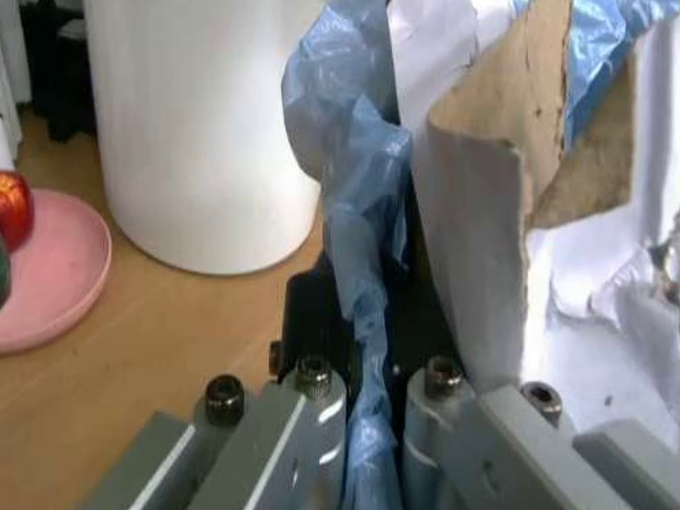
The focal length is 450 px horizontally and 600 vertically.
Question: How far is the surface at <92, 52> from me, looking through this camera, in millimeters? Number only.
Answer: 510

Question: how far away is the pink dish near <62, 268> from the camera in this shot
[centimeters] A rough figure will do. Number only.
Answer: 54

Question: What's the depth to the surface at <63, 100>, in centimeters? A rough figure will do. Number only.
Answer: 69

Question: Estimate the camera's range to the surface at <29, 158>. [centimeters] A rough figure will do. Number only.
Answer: 66

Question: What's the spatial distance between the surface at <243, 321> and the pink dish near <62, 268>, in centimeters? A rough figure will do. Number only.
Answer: 23

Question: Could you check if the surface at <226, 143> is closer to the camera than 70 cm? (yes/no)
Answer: yes

